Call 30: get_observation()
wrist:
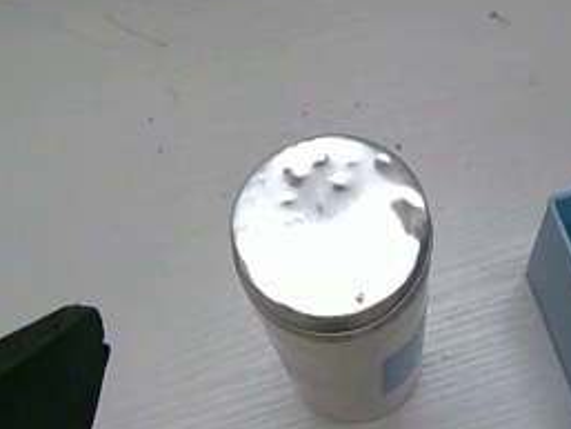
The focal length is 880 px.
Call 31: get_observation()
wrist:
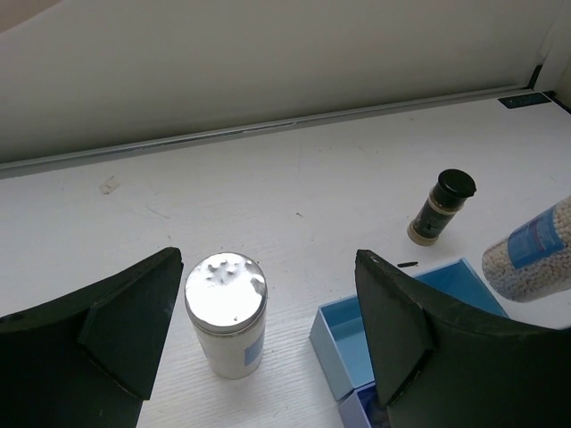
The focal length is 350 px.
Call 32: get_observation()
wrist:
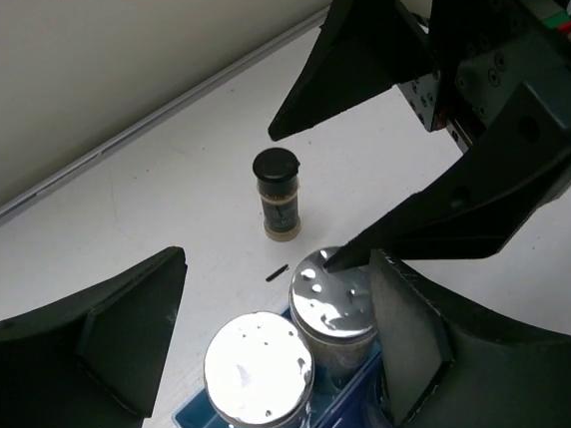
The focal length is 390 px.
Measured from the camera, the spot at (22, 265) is 423 mm away.
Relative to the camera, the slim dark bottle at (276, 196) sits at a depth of 359 mm.
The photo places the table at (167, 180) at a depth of 482 mm.
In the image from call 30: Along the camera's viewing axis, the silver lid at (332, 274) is 242 mm out.
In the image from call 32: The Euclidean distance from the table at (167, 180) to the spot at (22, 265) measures 181 mm.
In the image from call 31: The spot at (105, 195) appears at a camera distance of 474 mm.
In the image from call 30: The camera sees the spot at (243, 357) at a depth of 390 mm.
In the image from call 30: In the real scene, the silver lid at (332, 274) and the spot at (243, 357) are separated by 158 mm, point to point.
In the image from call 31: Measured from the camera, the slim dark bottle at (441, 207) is 401 mm away.
